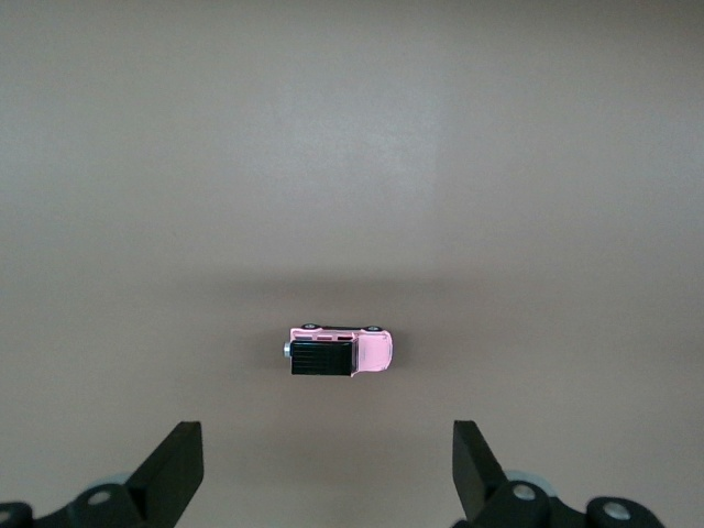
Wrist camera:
Which of the two, the surface at x=686, y=262 or the surface at x=169, y=470, is further from the camera?
Answer:
surface at x=686, y=262
What distance is the surface at x=587, y=327 from the camera at? (Unit: millimeters)
Answer:
544
Which object, the surface at x=532, y=416 or the surface at x=582, y=28, has more distance to the camera?
Answer:
surface at x=532, y=416
How far from the surface at x=169, y=470 is the surface at x=444, y=102? (Unit: millimeters)
Answer:
481
